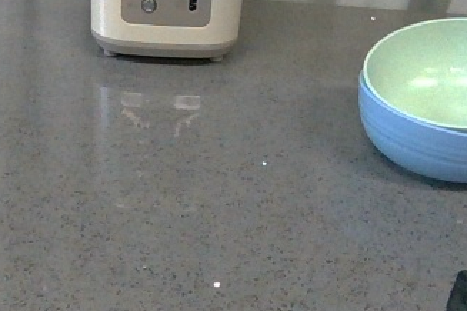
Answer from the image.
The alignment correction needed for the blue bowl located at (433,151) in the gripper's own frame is 17.8 centimetres right and 10.8 centimetres down.
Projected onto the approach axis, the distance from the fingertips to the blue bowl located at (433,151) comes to 25.5 centimetres.
